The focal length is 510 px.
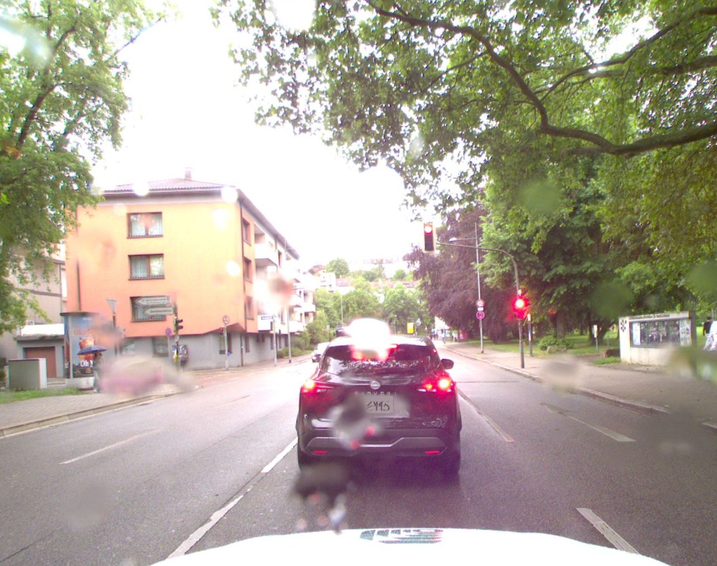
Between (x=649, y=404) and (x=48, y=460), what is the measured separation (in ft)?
34.7

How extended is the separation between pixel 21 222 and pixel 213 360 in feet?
62.5

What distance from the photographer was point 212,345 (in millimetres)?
34736

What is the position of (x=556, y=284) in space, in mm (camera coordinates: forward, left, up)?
(32489, -12945, -170)

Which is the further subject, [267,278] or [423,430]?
[267,278]

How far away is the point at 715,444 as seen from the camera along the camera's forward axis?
6.56 m

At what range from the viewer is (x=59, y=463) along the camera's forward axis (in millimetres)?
7363

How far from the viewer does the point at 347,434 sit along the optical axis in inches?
198

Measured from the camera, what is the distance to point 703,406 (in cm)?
871

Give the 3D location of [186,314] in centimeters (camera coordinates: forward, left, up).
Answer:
(3471, 1135, -219)

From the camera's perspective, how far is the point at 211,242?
35.2 meters

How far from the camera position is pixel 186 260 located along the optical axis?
115ft

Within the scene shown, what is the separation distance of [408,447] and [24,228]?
15.6m

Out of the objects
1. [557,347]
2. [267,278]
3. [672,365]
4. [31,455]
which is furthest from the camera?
[267,278]

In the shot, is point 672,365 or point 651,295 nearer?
point 672,365

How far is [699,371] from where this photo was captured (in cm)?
1307

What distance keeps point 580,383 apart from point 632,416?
535cm

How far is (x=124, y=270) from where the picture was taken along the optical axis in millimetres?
35151

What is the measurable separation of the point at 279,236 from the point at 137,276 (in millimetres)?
16793

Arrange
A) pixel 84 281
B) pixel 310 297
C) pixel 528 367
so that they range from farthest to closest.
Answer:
1. pixel 310 297
2. pixel 84 281
3. pixel 528 367

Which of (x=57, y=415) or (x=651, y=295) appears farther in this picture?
(x=651, y=295)

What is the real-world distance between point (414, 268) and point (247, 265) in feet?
97.5

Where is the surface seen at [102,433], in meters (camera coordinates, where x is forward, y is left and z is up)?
(9.97, 4.92, -2.90)
